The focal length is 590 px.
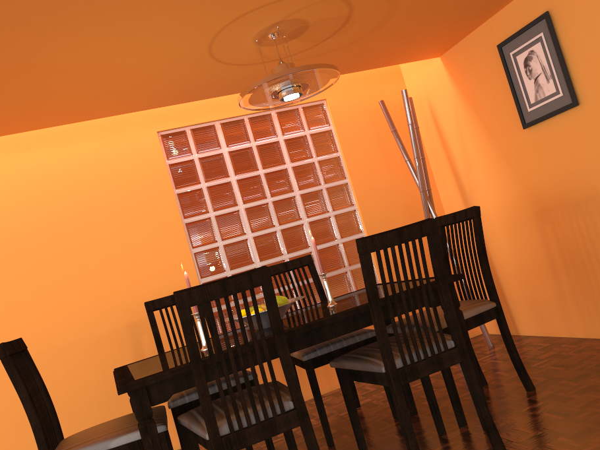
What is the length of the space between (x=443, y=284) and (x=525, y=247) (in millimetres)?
1544

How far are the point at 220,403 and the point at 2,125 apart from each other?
1.60m

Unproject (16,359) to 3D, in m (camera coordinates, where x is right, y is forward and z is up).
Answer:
(-0.97, 1.98, -0.46)

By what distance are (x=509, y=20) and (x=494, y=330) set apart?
1.85 metres

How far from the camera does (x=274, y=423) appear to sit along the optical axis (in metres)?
1.67

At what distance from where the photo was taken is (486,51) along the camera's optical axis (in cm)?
315

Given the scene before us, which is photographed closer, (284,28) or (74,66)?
(74,66)

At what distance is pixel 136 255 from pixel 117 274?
15 centimetres

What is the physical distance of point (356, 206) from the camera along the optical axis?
3678 millimetres

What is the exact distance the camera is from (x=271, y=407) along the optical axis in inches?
66.3

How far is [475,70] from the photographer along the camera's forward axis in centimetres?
325

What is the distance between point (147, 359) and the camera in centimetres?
235

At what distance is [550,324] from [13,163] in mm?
3000

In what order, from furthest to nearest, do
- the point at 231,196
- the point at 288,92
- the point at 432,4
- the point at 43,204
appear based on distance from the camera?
the point at 231,196 > the point at 43,204 > the point at 432,4 > the point at 288,92

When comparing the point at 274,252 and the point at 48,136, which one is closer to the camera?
the point at 48,136

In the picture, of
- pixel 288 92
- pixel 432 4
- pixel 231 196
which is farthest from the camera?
pixel 231 196

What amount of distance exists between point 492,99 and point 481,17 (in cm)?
44

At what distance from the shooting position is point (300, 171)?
3583 mm

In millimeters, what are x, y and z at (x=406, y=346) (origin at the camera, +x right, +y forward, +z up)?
(337, 1849, -382)

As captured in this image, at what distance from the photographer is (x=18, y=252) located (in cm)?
300

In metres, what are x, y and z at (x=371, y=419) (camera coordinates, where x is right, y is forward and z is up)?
(0.33, 2.66, -0.89)

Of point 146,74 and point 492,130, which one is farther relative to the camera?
point 492,130

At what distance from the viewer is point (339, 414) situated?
2893 mm
